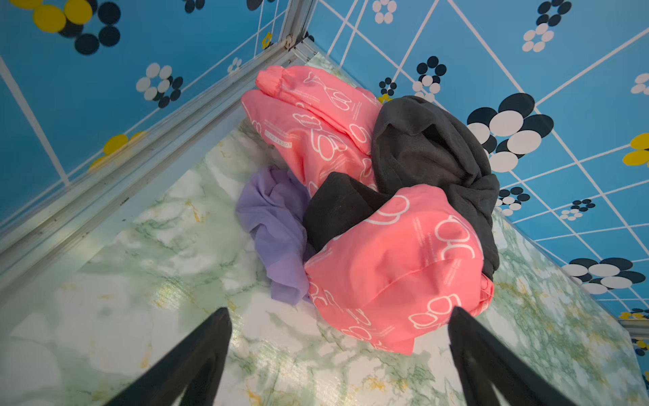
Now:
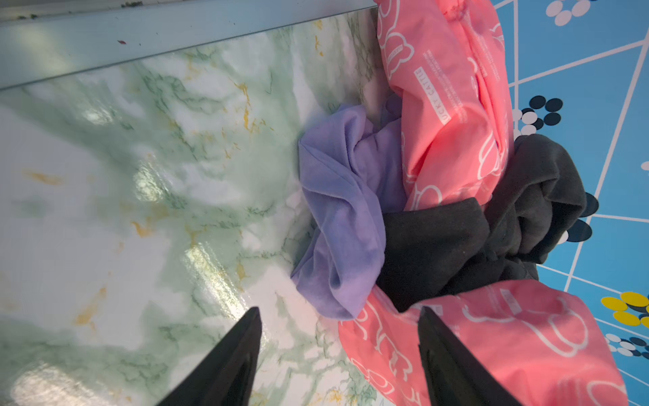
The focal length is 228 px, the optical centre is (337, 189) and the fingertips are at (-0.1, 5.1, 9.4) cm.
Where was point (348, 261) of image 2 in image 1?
[269, 255]
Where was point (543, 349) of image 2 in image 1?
[375, 227]
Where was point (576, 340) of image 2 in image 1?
[398, 210]
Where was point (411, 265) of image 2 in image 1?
[323, 234]
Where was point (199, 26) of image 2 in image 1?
[154, 190]
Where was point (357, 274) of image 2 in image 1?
[276, 259]
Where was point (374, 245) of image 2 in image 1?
[287, 237]
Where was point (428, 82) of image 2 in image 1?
[270, 134]
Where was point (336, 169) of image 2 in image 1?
[254, 211]
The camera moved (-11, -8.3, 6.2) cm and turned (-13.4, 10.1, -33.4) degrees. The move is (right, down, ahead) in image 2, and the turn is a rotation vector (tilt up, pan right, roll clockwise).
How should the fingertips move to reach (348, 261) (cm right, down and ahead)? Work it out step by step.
Same point in image 1: (269, 255)
Lens distortion: small
Without the rotation = (269, 255) rotated by (13.4, -10.1, 33.4) degrees = (214, 143)
Disparity in x = 214 - 348 = -134 px
Pixels from centre = 214 - 337 = -123 px
Depth = (focal length * move right - pixels from centre * move ahead) / disparity = (228 * (-11) - (-123) * 6.2) / (-134) = (-2508 - (-762.6)) / (-134) = -1745.4 / (-134) = 13.0 cm
Right of the camera ≈ 0.6 cm
Down from the camera ≈ 3.9 cm
Offset = (right, down, depth) - fingertips = (0.6, 3.9, 13.0) - (-0.1, 5.1, 9.4) = (0.7, -1.2, 3.6) cm
Between the fingers? no
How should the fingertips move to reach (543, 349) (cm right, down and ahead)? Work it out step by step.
Same point in image 1: (375, 227)
Lens distortion: small
Without the rotation = (375, 227) rotated by (13.4, -10.1, 33.4) degrees = (325, 179)
Disparity in x = 325 - 543 = -218 px
Pixels from centre = 325 - 337 = -12 px
Depth = (focal length * move right - pixels from centre * move ahead) / disparity = (228 * (-11) - (-12) * 6.2) / (-218) = (-2508 - (-74.4)) / (-218) = -2433.6 / (-218) = 11.2 cm
Right of the camera ≈ 10.1 cm
Down from the camera ≈ 7.4 cm
Offset = (right, down, depth) - fingertips = (10.1, 7.4, 11.2) - (-0.1, 5.1, 9.4) = (10.2, 2.3, 1.8) cm
Between the fingers? no
